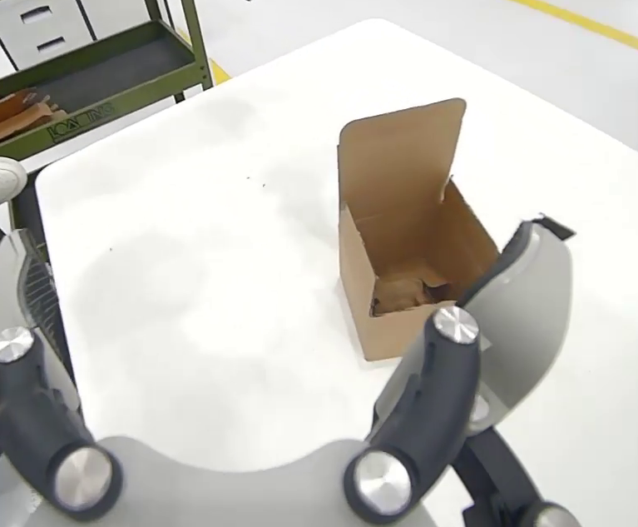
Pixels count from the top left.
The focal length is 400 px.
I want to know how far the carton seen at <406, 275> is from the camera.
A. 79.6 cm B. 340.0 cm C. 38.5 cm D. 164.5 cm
C.
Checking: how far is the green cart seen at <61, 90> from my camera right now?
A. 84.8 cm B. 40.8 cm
A.
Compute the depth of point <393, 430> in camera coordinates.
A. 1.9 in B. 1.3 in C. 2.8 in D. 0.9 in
C.
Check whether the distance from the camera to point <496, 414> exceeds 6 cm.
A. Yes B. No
A.
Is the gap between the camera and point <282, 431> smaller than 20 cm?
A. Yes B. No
B.
